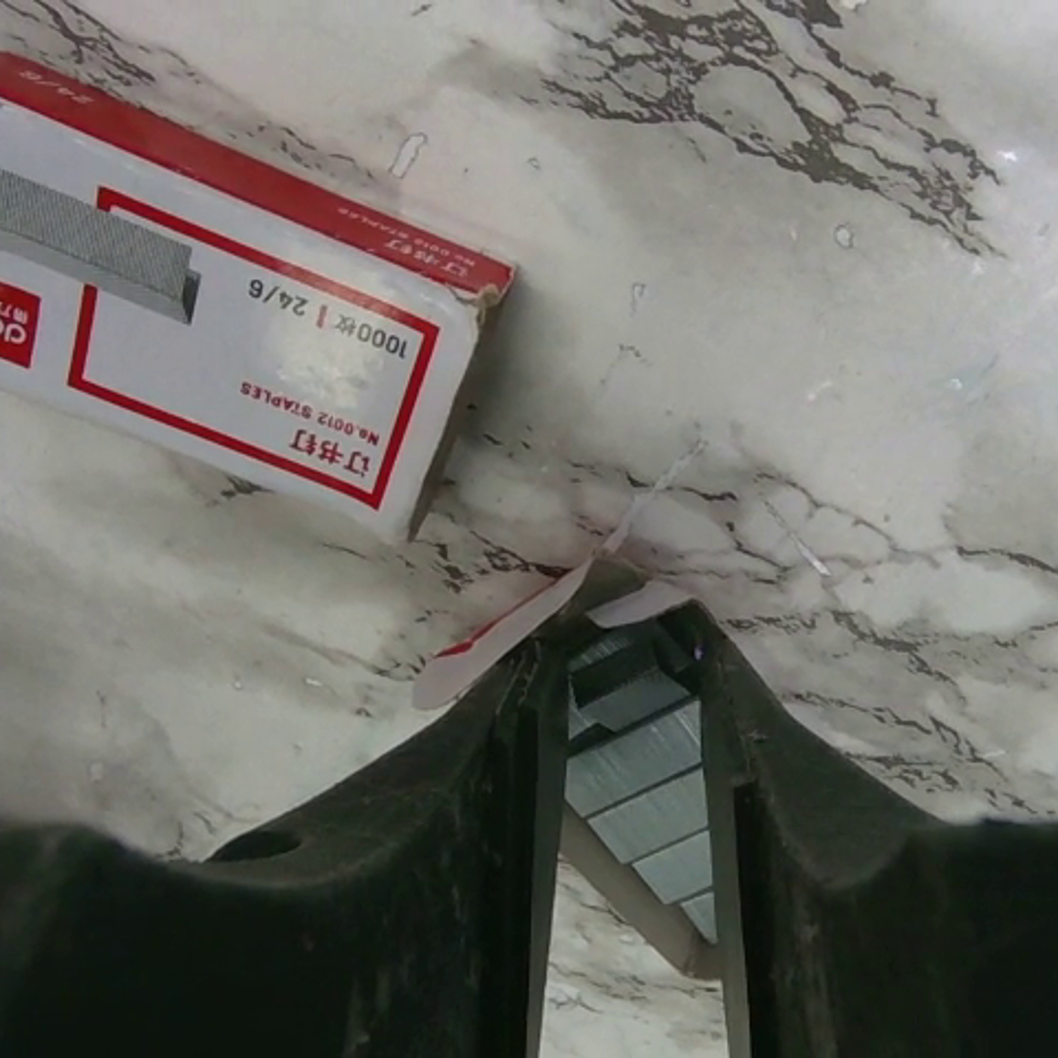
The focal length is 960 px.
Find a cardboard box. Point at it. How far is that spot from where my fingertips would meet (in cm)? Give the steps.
Where the fingertips would meet: pixel (630, 656), depth: about 14.9 cm
Cardboard box: pixel (142, 281), depth: about 11.7 cm
Forward = object depth - fingertip depth = 11.7 - 14.9 = -3.2 cm
Right of the fingertips: about -5.9 cm
Down from the fingertips: about -5.0 cm
Distance = sqrt(forward^2 + right^2 + down^2) = sqrt((-3.2)^2 + (-5.9)^2 + (-5.0)^2) = 8.4 cm
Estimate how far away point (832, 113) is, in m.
0.123
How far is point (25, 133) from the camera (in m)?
0.110
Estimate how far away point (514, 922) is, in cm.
9.8
